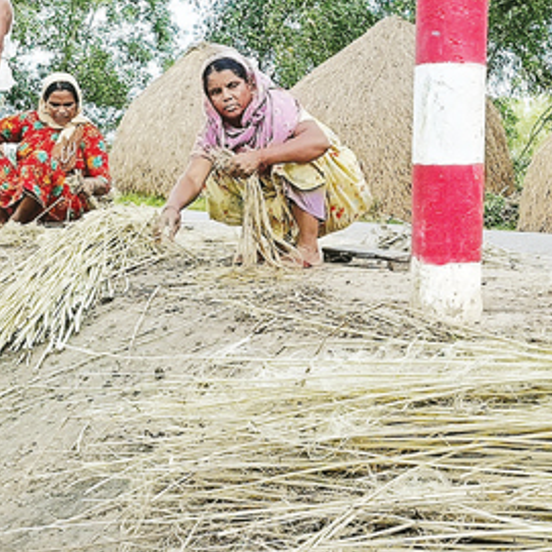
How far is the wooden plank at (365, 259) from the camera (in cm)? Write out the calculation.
Edges: (321, 251), (409, 262)
True span ≈ 36.4 cm
Span in the image = √((409 - 321)² + (262 - 251)²) = 89 px
Focal length ≈ 1220 px
Depth = focal length · true span / span in the image = 1220 · 36.4 / 89 = 499.0 cm
